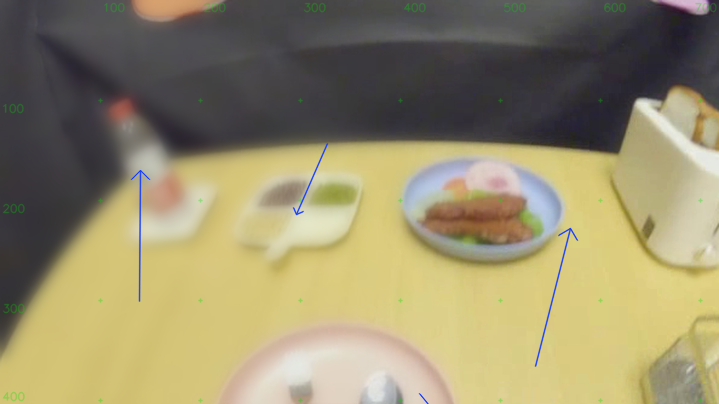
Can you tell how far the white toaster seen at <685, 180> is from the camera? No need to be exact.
Approx. 31 cm.
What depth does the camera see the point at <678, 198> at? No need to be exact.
Approx. 33 cm.
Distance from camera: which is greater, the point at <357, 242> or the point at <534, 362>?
The point at <357, 242>.
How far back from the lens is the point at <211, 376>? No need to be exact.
Approx. 32 cm.
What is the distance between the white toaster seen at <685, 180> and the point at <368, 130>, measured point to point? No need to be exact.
Approx. 57 cm.
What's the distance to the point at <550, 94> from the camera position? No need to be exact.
Approx. 65 cm.
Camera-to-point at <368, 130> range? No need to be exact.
Approx. 76 cm.
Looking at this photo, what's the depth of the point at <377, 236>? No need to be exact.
Approx. 47 cm.
